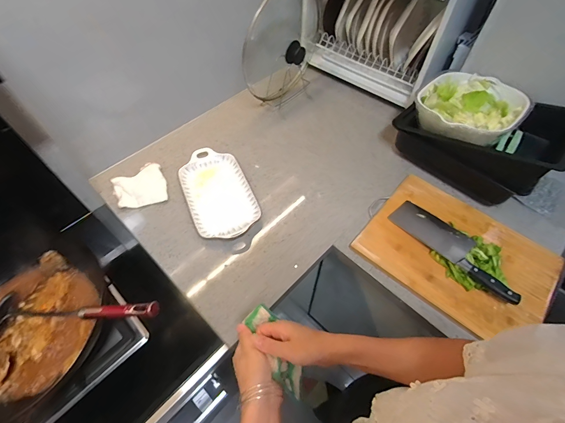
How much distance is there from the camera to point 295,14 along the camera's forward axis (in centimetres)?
92.8

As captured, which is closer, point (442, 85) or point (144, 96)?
point (442, 85)

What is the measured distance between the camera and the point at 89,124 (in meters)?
0.995

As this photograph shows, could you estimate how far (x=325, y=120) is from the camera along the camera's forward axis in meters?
0.988

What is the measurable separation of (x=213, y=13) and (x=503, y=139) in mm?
889

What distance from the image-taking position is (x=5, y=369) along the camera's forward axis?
47.9cm

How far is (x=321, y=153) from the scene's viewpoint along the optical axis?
0.908m

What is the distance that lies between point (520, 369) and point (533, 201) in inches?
27.93

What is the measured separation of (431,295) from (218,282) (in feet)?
1.466

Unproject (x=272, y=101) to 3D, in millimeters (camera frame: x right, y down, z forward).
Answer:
(-31, -340, 926)

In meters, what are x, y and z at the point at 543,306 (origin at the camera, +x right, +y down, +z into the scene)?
(0.519, 0.189, 0.599)

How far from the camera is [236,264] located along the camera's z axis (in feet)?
2.204

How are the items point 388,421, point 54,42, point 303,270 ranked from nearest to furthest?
1. point 388,421
2. point 303,270
3. point 54,42

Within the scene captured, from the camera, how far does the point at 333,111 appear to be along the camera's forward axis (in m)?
1.008

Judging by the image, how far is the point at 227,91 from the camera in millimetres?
1138

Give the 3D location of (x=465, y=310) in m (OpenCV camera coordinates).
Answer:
(0.369, 0.200, 0.607)

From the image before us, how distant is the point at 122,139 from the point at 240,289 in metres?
0.760

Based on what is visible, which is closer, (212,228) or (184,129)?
(212,228)

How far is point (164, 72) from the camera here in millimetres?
1040

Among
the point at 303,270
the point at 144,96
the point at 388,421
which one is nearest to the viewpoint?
the point at 388,421

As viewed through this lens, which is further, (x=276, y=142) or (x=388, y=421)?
(x=276, y=142)

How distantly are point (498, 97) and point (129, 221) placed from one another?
912mm

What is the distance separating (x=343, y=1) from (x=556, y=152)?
71.5 cm
